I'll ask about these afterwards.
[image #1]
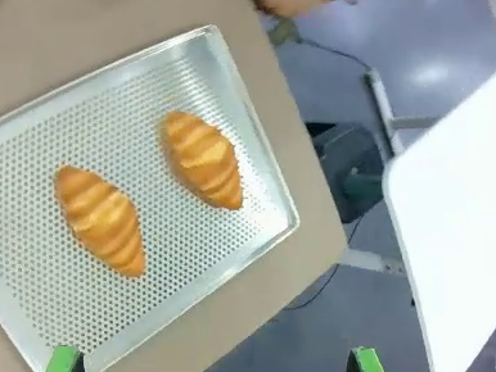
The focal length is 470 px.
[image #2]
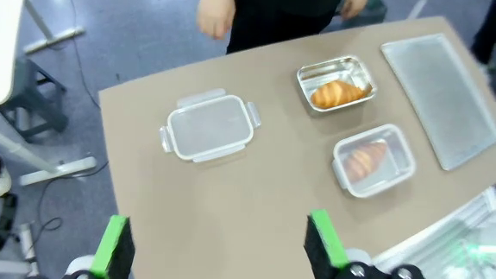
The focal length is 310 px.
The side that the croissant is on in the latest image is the right.
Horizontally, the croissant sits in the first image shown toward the left.
